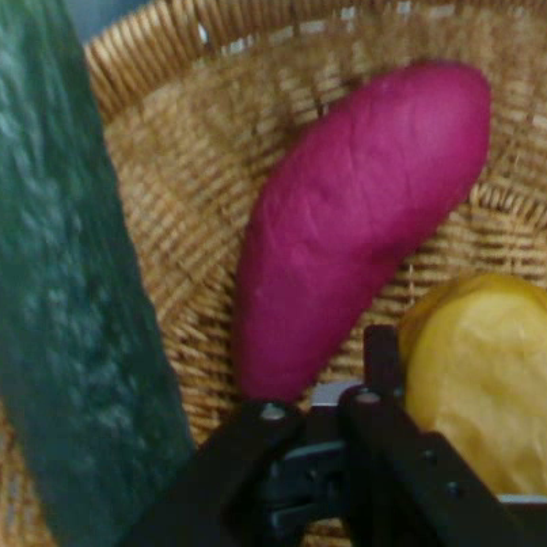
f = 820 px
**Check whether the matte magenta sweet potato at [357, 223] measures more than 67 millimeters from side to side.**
no

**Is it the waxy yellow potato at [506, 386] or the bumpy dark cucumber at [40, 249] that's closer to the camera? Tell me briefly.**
The closer one is the waxy yellow potato.

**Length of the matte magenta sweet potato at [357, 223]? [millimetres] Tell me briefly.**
It's 106 millimeters long.

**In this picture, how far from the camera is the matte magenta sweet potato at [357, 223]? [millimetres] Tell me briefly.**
Its depth is about 220 millimeters.

